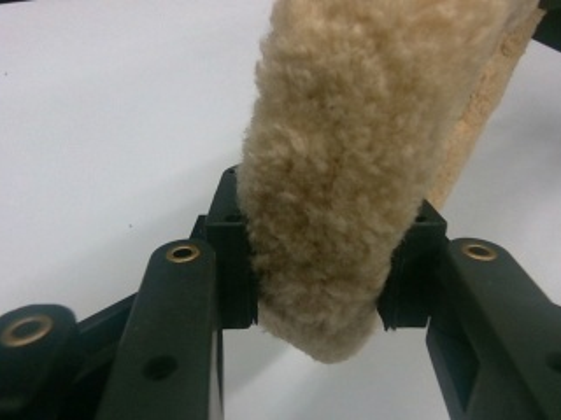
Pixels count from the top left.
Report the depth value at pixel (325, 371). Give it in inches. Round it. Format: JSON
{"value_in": 7}
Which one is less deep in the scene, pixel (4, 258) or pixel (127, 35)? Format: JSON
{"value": "pixel (4, 258)"}
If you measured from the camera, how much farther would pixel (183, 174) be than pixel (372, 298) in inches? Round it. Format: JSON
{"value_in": 6}
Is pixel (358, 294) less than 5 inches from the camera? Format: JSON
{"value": true}
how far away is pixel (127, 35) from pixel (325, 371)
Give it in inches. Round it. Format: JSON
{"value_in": 13}
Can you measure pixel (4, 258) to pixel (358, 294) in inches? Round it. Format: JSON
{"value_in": 7}
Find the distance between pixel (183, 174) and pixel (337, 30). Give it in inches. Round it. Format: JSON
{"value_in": 7}
